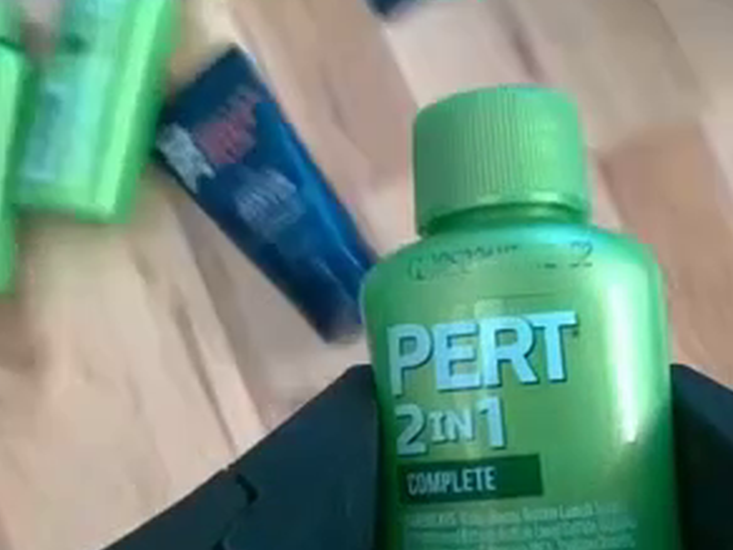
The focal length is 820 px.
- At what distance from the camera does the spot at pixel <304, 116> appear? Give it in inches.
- 11 inches, roughly.
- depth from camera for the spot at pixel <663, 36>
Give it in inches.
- I'd say 10 inches.
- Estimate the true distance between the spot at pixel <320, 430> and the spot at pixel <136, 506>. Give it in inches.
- Close to 8 inches.
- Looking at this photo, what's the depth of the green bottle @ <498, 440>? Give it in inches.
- Its depth is about 3 inches.
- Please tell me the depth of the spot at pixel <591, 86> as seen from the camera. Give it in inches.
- The depth is 10 inches.
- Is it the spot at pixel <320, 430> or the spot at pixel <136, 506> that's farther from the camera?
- The spot at pixel <136, 506>, by depth.
